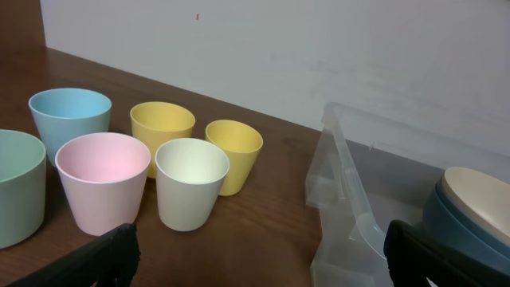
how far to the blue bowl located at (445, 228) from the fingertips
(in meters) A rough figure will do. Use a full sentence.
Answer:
Distance from the claw tips to the blue bowl located at (445, 228) is estimated at 0.34 m.
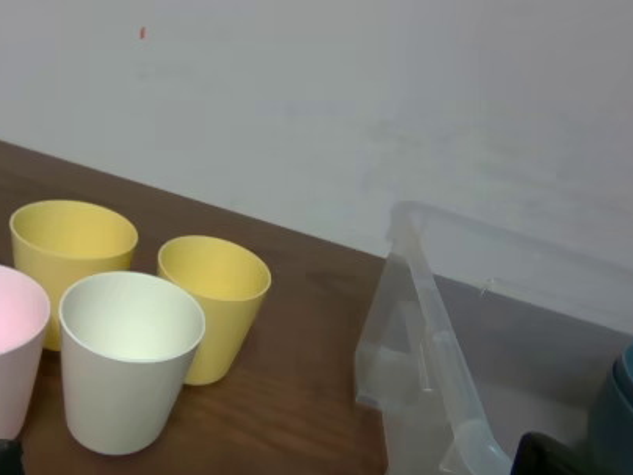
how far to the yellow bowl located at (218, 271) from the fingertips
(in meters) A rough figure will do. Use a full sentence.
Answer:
Distance from the claw tips to the yellow bowl located at (218, 271) is estimated at 0.28 m.
